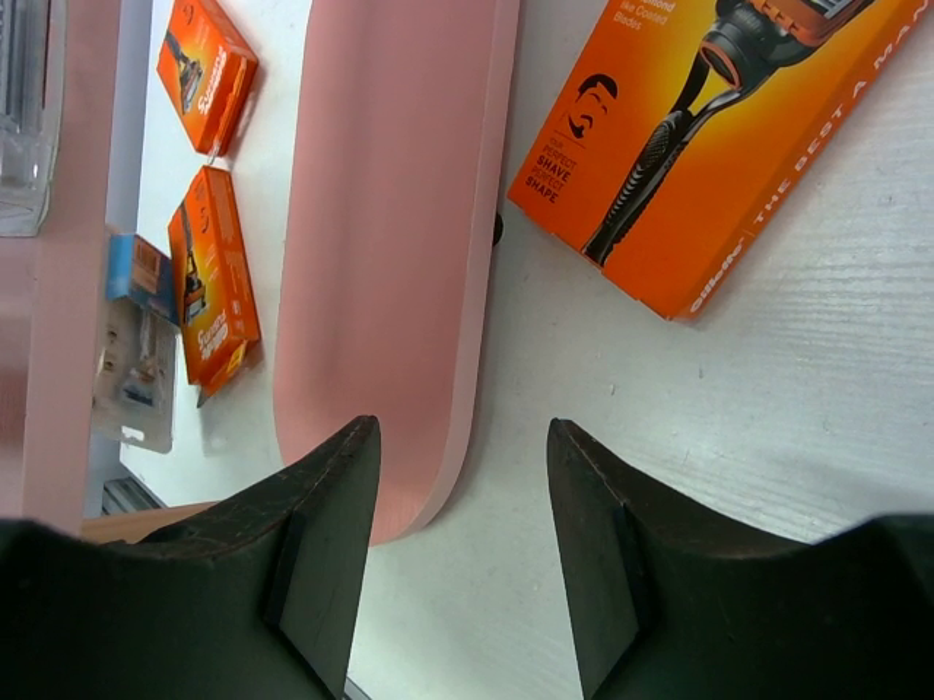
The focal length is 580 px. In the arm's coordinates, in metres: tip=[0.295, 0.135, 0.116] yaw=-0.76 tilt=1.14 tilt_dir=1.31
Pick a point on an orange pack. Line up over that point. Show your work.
Orange pack: at (695, 110)
Going straight down, the gripper lands at: (659, 406)
Error right in the image ≈ 0.026 m
Error up in the image ≈ 0.105 m
Image right, in the arm's axes = (cos(yaw), sin(yaw)) = (cos(-0.76), sin(-0.76)) = (0.725, -0.689)
Image up, in the arm's axes = (-sin(yaw), cos(yaw)) = (0.689, 0.725)
Move = error right × image right + error up × image up = 0.026 × (0.725, -0.689) + 0.105 × (0.689, 0.725) = (0.091, 0.058) m
New position = tip + move = (0.295, 0.135) + (0.091, 0.058) = (0.386, 0.193) m
Length of the move = √(0.091² + 0.058²) = 0.108 m
Lined up already (within 0.02 m)? 0.108 ≥ 0.02, so no
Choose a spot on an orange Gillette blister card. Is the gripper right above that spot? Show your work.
Orange Gillette blister card: at (219, 320)
Going straight down, the gripper lands at: (659, 406)
Error right in the image ≈ -0.366 m
Error up in the image ≈ 0.058 m
Image right, in the arm's axes = (cos(yaw), sin(yaw)) = (cos(-0.76), sin(-0.76)) = (0.725, -0.689)
Image up, in the arm's axes = (-sin(yaw), cos(yaw)) = (0.689, 0.725)
Move = error right × image right + error up × image up = -0.366 × (0.725, -0.689) + 0.058 × (0.689, 0.725) = (-0.225, 0.294) m
New position = tip + move = (0.295, 0.135) + (-0.225, 0.294) = (0.070, 0.429) m
Length of the move = √((-0.225)² + 0.294²) = 0.370 m
Lined up (within 0.02 m)? 0.370 ≥ 0.02, so no
